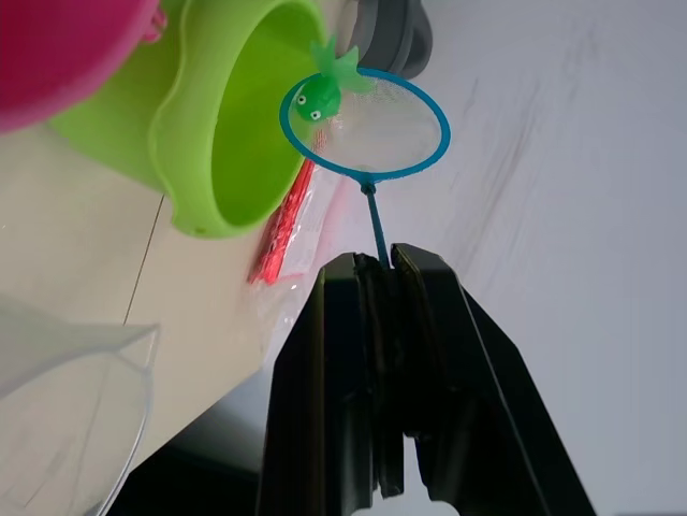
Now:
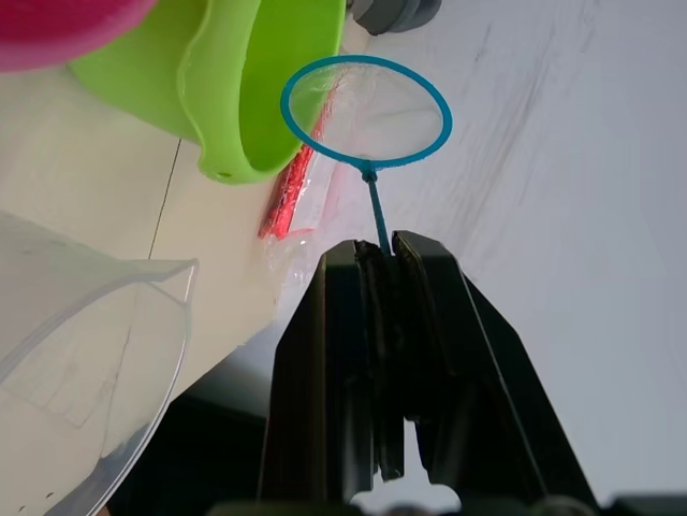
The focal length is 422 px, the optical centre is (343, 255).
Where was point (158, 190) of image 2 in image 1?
[137, 249]
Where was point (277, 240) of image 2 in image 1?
[266, 285]
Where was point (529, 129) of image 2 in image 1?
[518, 178]
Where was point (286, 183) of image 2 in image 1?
[275, 229]
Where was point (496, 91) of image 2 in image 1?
[485, 141]
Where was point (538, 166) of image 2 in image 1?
[527, 213]
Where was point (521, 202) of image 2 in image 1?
[511, 249]
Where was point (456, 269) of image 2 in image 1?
on the gripper
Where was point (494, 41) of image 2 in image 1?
[483, 93]
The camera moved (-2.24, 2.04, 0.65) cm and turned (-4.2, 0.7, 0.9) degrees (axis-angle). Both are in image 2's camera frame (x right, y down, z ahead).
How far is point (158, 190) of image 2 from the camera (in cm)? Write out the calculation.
Same point in image 1: (137, 249)
Lens distortion: small
With the camera's turn undone = (137, 249) rotated by (4.2, -0.7, -0.9) degrees = (130, 221)
Disparity in y = 221 - 190 = 31 px
Pixels from centre = 221 - 255 = -34 px
Depth = (focal length × move down - pixels from centre × move ahead) / disparity = (422 × 2.04 - (-34) × 0.65) / 31 = (860.88 - (-22.1)) / 31 = 882.98 / 31 = 28.5 cm
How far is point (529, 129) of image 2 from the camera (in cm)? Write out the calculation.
Same point in image 1: (518, 178)
Lens distortion: small
With the camera's turn undone = (518, 178) rotated by (4.2, -0.7, -0.9) degrees = (513, 143)
Disparity in x = 513 - 529 = -16 px
Pixels from centre = 513 - 343 = 170 px
Depth = (focal length × move right - pixels from centre × move ahead) / disparity = (422 × (-2.24) - 170 × 0.65) / (-16) = (-945.28 - 110.5) / (-16) = -1055.78 / (-16) = 66.0 cm
